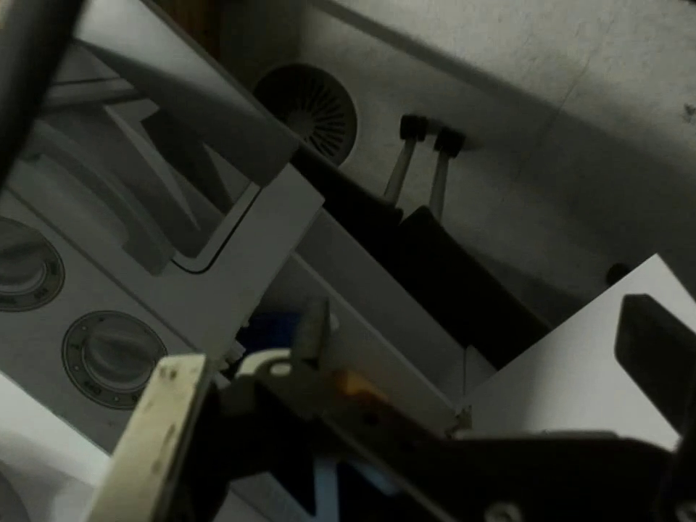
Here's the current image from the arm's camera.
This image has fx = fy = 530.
[request] Distance between the surface at (631,238) and the surface at (570,146) please
[reply] About 9.1 in.
[request] Which sits further from the lens, the surface at (42,502) or the surface at (483,81)?
[reply] The surface at (483,81).
[request] How much more remote from the camera is the surface at (109,402) than the surface at (251,411)?
[reply] About 5.4 in.
[request] Depth reading at the surface at (631,238)?
[reply] About 41.1 in.
[request] What is the depth value of the surface at (53,272)?
[reply] About 10.7 in.
[request] What's the camera's distance to the surface at (570,146)?
[reply] About 39.5 in.
